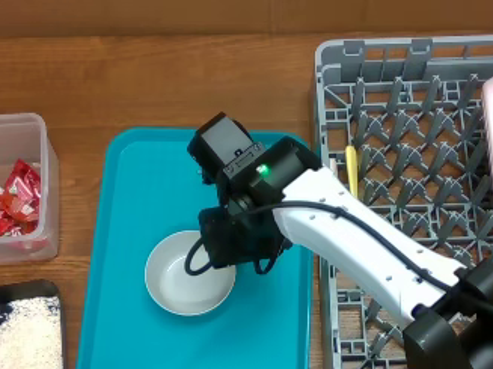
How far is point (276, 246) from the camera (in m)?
0.806
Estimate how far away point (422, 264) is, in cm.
53.7
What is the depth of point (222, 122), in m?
0.692
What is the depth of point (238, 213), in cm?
64.6
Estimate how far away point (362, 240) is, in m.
0.562
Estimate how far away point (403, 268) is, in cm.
53.8
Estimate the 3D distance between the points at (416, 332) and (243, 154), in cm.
28.2
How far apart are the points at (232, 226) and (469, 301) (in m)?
0.298
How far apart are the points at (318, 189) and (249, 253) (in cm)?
21.0
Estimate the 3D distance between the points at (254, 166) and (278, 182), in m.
0.035
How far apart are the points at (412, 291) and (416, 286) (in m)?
0.005
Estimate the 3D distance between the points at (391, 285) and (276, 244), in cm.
28.9
